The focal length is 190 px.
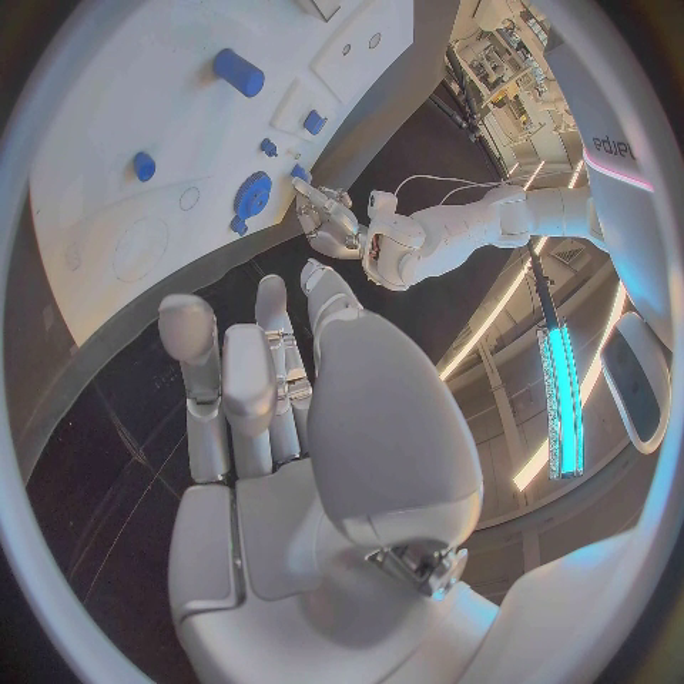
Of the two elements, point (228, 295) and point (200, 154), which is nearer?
point (200, 154)

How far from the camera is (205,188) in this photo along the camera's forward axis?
149 millimetres

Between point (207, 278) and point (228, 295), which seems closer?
point (207, 278)

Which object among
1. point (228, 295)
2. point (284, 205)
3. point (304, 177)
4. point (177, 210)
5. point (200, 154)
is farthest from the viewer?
point (228, 295)

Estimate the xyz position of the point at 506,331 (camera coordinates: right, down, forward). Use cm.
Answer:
(294.2, -14.5, 254.2)

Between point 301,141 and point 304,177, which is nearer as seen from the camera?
point 301,141

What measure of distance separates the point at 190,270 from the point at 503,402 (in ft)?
9.170

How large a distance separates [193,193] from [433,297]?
132.0 centimetres

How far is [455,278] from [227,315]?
4.497ft

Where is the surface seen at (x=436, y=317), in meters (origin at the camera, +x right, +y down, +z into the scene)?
(0.692, -0.136, 1.211)

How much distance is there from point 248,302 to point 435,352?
3.954ft

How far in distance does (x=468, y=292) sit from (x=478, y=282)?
113mm

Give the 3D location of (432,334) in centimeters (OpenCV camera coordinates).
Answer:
(66.8, -4.2, 123.3)

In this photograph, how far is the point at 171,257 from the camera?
0.167 meters

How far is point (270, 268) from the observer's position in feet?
2.804

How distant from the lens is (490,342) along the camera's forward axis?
269.8cm

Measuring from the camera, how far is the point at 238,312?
2.451 feet

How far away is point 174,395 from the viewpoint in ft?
1.796

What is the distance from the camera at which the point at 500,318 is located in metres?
2.626

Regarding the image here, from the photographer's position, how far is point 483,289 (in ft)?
3.844

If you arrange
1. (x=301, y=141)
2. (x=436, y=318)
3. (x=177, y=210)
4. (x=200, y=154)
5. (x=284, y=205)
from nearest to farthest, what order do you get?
(x=200, y=154), (x=177, y=210), (x=301, y=141), (x=284, y=205), (x=436, y=318)

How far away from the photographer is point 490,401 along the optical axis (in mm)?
2087

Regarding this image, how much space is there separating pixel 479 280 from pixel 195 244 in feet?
5.217
